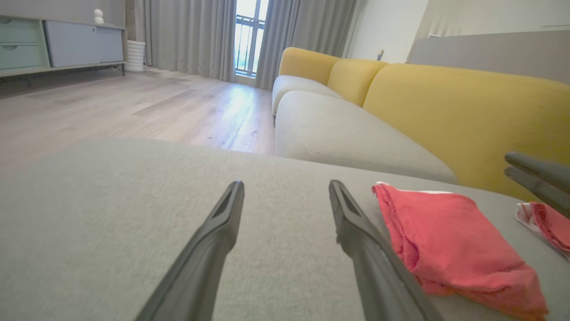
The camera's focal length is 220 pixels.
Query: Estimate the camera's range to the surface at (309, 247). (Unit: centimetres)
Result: ~22.7 centimetres
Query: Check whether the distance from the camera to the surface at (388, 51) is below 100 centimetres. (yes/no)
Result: No
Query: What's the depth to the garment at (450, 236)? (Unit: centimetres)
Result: ~22.0 centimetres
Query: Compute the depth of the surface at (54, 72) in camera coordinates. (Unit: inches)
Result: ~75.0 inches
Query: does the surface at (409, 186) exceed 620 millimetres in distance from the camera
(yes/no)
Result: No
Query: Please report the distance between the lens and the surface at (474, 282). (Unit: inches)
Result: ~7.3 inches
